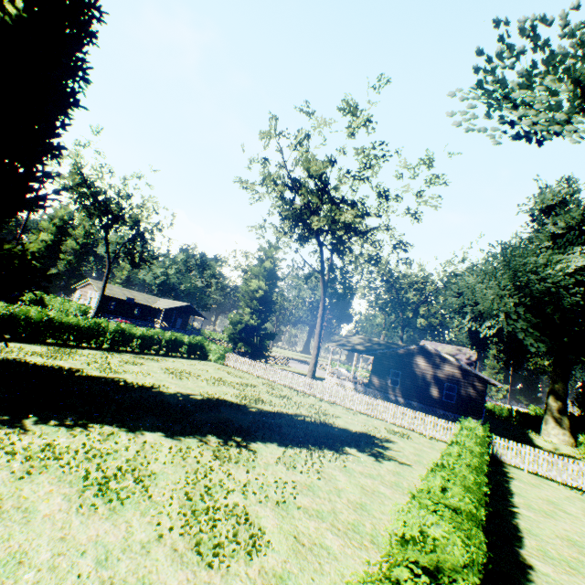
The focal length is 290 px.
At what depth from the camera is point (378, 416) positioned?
22.4 metres

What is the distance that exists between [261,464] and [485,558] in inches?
249

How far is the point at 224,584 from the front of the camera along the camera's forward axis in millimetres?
4695

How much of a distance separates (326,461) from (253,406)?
6534mm

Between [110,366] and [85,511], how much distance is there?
561 inches

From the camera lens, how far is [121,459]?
7684 mm

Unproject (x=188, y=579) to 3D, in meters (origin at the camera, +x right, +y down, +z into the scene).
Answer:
(-1.64, 4.55, 4.62)

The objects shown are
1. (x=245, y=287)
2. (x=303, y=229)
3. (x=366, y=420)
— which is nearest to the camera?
(x=366, y=420)

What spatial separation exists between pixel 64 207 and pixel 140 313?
4153 cm

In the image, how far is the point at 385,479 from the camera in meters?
10.5

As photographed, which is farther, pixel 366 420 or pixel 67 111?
pixel 366 420

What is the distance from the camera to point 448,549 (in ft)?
13.3

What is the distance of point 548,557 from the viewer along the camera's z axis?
7.86m

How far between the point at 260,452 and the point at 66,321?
19.0m

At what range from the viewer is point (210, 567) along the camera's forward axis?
4.95 meters

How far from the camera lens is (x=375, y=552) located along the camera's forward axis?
636 centimetres

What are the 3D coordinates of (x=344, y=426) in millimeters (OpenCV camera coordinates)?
(2957, 7668, 16750)

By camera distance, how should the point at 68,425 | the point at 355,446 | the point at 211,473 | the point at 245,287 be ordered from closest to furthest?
the point at 211,473 < the point at 68,425 < the point at 355,446 < the point at 245,287

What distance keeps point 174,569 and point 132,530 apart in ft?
3.88

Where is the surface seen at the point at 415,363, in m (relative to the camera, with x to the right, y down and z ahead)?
(12.21, 7.03, 29.05)

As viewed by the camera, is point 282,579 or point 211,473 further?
point 211,473

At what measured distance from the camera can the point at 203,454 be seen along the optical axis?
29.5ft

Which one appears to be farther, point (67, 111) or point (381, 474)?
point (67, 111)
